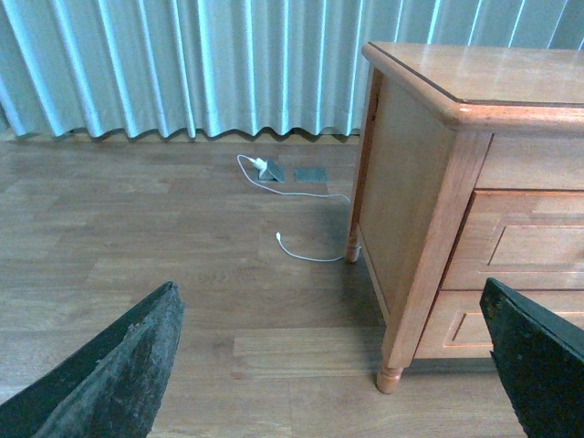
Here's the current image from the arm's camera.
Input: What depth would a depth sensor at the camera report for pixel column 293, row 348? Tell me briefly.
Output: Depth: 730mm.
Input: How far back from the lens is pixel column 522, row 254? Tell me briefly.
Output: 451mm or so.
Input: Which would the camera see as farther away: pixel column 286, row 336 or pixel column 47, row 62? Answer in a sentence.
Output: Pixel column 47, row 62 is further away.
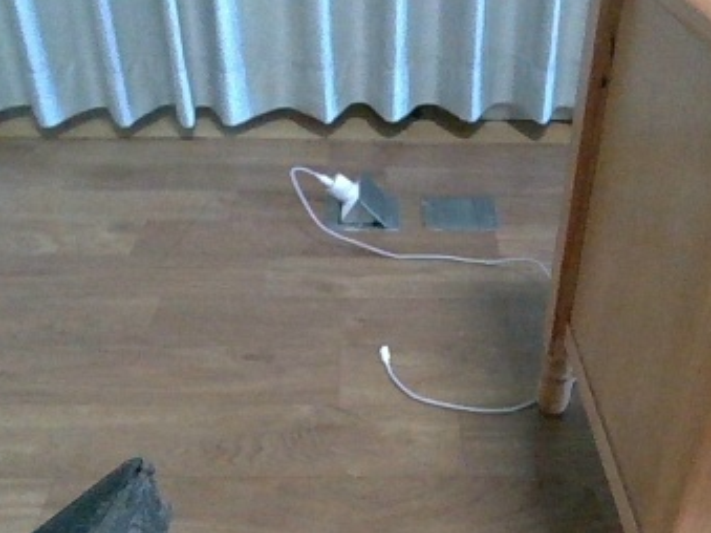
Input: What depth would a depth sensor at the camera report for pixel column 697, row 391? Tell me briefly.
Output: Depth: 450mm.
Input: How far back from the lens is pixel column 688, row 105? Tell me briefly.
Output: 490mm or so.
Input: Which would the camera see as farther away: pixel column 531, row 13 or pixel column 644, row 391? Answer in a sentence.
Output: Pixel column 531, row 13 is further away.
